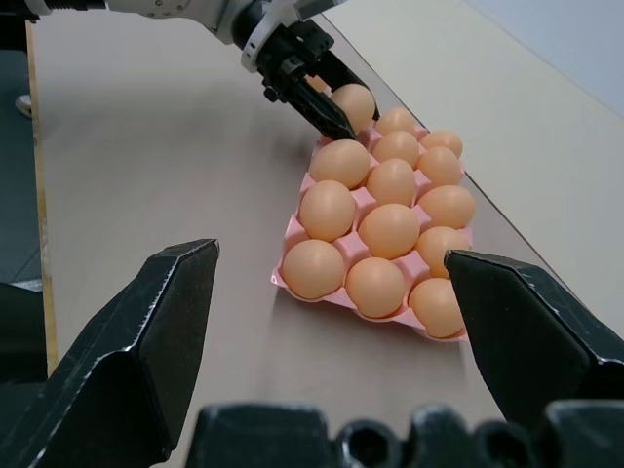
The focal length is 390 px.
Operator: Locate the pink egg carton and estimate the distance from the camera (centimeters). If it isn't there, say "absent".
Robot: [289, 238], 26.3 centimetres
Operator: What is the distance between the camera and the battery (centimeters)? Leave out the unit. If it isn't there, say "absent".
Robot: absent
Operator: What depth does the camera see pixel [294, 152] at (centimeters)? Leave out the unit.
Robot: 37.3
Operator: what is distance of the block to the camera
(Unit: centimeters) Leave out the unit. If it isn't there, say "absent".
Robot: absent
